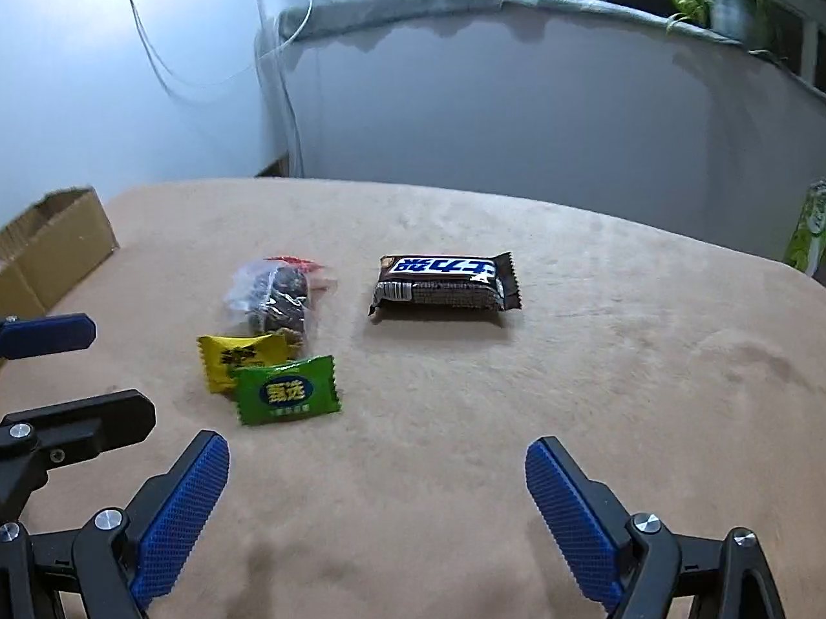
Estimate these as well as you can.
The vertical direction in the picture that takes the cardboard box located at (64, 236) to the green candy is down.
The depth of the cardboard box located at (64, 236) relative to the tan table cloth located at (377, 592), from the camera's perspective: farther.
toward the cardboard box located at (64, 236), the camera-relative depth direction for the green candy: farther
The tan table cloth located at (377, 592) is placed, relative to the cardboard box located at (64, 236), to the right in this shot.
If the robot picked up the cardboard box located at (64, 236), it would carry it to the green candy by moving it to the right in the frame.
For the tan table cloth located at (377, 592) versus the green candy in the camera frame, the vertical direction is down.
